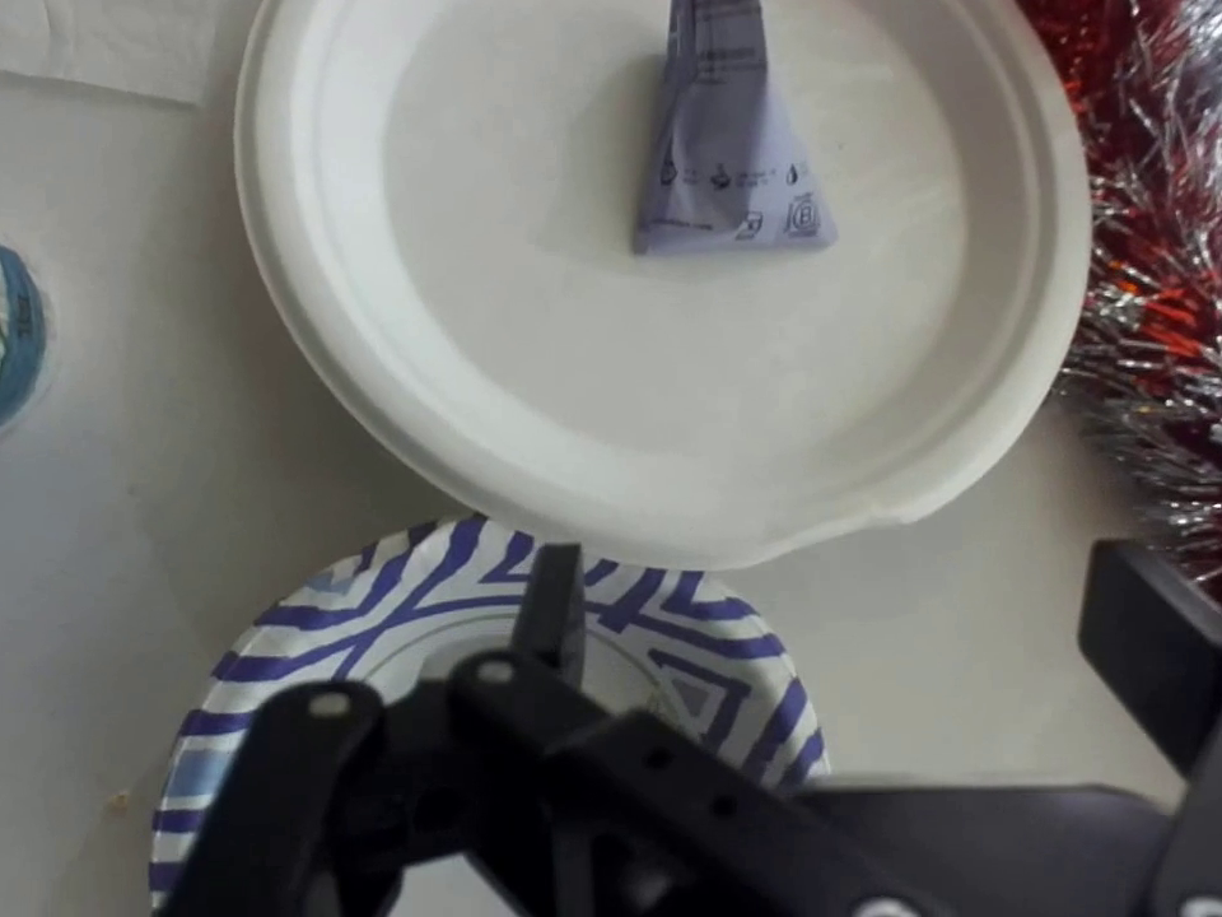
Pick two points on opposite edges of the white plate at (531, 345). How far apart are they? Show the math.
Physical span ≈ 20.4 cm
Edges: (267, 285), (1085, 285)
Span in the image = 1085 - 267 = 818 px
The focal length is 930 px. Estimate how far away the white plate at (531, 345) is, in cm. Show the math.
Distance from the camera = focal length · physical span / span in the image = 930 · 20.4 / 818 = 23.2 cm
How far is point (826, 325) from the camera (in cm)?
25.4
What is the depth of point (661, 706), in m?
0.239
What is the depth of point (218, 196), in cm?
24.6
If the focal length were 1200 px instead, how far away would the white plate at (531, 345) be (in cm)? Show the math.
Distance from the camera = focal length · physical span / span in the image = 1200 · 20.4 / 818 = 29.9 cm
